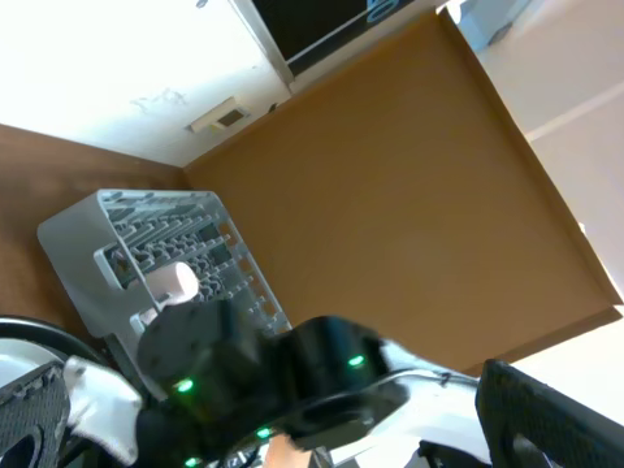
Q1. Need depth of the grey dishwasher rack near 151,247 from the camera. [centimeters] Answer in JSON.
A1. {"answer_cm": 72.5}

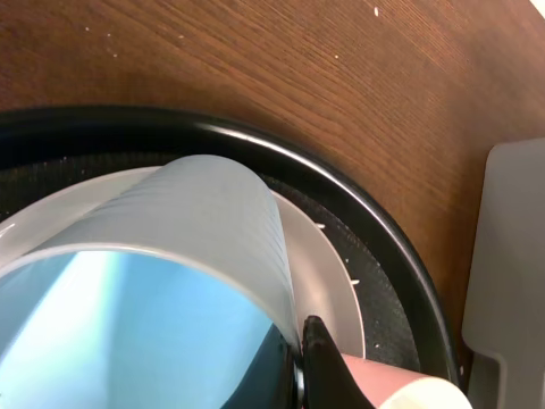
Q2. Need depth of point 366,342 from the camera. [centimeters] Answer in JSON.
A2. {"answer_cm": 22.2}

